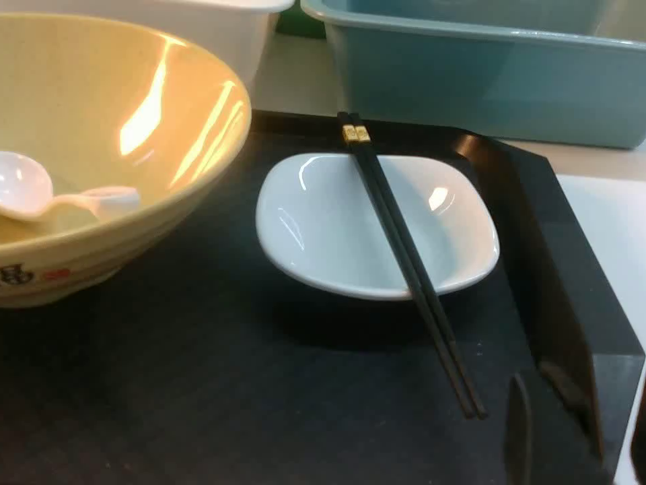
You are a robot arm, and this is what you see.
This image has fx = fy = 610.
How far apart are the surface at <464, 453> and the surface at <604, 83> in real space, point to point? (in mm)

roughly 295 mm

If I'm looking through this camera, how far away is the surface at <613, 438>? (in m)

roughly 0.235 m

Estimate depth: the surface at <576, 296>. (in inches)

roughly 11.0 in

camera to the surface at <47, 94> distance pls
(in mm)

roughly 352 mm

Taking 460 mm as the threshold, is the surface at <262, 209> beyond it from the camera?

no

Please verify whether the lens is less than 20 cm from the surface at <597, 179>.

no

